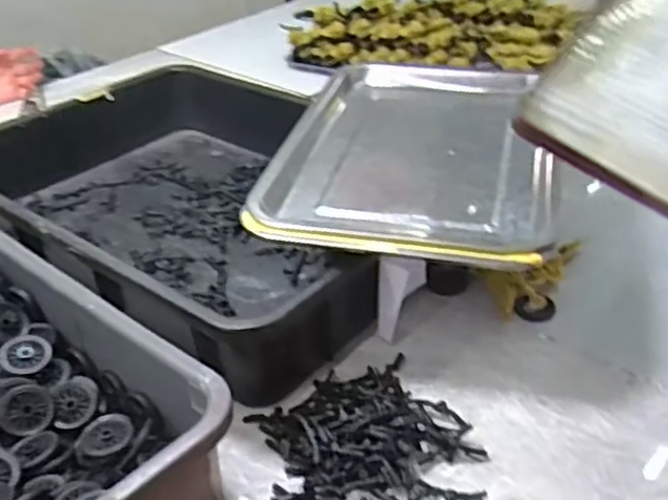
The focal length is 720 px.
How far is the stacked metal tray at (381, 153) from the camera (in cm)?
71.8
